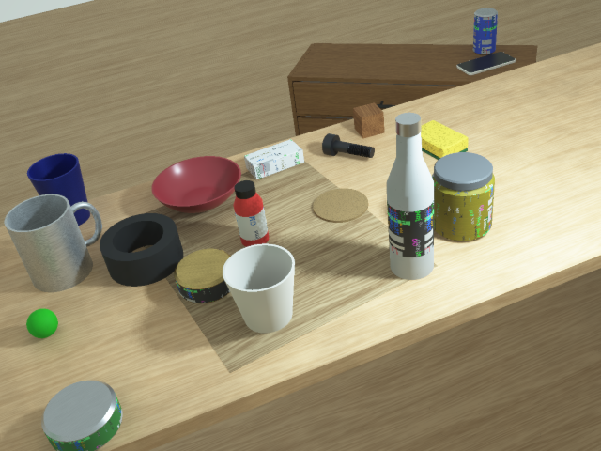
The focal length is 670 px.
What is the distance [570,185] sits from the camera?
3.429ft

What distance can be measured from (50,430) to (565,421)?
1359 millimetres

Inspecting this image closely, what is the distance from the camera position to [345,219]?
1.037 m

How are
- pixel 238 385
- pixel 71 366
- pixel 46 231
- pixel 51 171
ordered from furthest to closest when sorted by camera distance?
pixel 51 171 > pixel 46 231 > pixel 71 366 > pixel 238 385

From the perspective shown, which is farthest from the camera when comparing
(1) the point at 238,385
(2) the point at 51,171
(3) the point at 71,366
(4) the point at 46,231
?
(2) the point at 51,171

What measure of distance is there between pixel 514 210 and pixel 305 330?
38.1 centimetres

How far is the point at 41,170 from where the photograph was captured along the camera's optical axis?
110.4 cm

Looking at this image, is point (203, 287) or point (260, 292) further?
point (203, 287)

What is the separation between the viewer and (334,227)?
1.030 metres

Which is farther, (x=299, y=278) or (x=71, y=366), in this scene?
(x=299, y=278)

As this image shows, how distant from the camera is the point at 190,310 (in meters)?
0.920

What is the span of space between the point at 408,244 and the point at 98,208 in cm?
56.4

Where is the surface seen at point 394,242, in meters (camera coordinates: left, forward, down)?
(-0.125, 0.892, 0.023)

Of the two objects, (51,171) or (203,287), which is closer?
(203,287)

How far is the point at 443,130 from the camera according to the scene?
1.170m

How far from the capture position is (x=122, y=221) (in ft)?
3.369

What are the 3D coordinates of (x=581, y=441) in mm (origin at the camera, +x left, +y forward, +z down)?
(-684, 1637, 524)

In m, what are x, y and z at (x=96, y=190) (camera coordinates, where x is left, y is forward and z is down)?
(0.863, 2.840, -0.149)

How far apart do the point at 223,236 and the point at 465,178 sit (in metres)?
0.376

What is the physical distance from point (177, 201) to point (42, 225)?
22.0 centimetres

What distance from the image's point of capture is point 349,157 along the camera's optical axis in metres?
1.189

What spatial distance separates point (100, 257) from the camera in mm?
1041

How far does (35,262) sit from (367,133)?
24.13 inches
